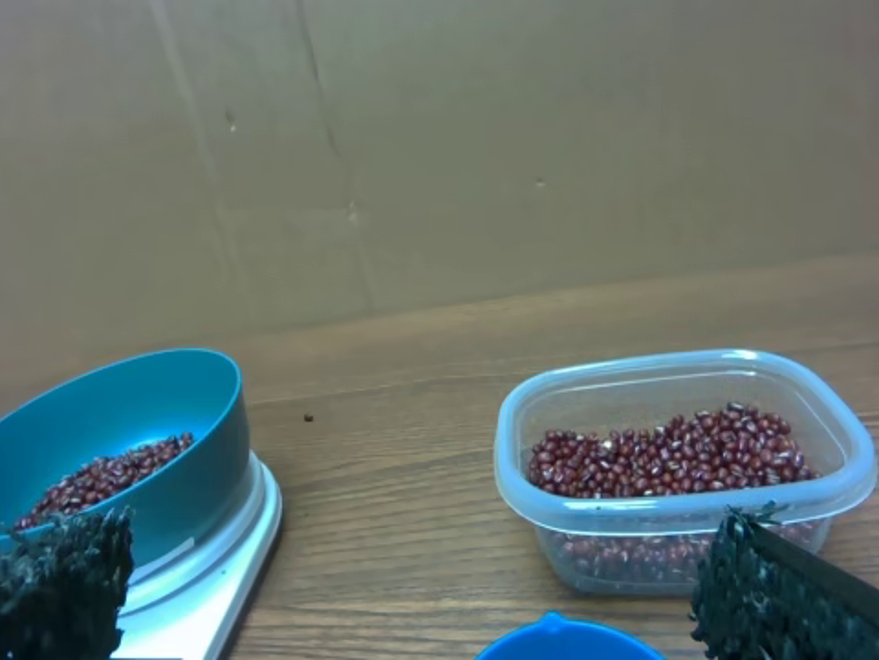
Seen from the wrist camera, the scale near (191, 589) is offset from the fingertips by 0.123 m left.
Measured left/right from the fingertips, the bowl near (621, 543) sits 0.083 m right.
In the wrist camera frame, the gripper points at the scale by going down.
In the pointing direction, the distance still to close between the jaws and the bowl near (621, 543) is 0.119 m.
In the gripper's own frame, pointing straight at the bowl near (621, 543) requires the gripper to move down.
